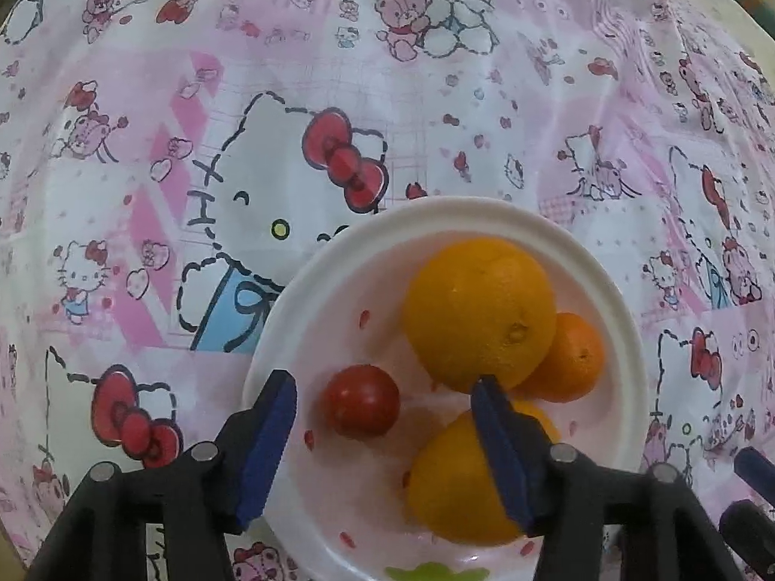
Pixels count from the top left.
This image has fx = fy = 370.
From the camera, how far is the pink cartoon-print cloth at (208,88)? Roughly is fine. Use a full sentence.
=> In this image, the depth of the pink cartoon-print cloth at (208,88) is roughly 17 centimetres.
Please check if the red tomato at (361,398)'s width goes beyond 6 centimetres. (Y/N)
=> N
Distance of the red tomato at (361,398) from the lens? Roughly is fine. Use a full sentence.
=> The z-distance from the camera to the red tomato at (361,398) is 13 centimetres.
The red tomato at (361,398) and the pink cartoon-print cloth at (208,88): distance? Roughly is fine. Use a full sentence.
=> The vector from the red tomato at (361,398) to the pink cartoon-print cloth at (208,88) has a length of 18 centimetres.
